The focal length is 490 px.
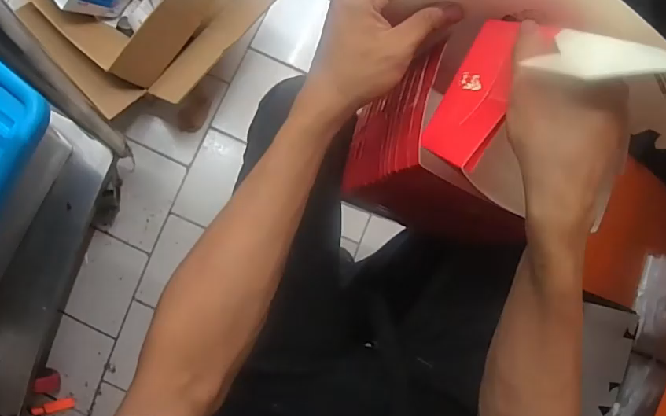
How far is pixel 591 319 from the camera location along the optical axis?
93.9cm

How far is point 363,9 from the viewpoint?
324mm

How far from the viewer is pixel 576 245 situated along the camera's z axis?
0.267 m

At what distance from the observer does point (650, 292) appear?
98.0 centimetres

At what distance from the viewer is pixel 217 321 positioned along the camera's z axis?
31.9cm

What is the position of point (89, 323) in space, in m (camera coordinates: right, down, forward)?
(-0.481, 0.242, 0.864)

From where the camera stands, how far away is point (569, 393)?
28.7cm

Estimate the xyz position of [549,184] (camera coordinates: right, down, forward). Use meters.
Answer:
(0.123, -0.011, 0.256)

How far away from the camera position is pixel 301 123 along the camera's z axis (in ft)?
1.089

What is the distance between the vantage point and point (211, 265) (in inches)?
12.66

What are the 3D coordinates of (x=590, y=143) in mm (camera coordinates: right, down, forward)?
(149, -34, 249)

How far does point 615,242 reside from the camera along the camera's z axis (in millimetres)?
938
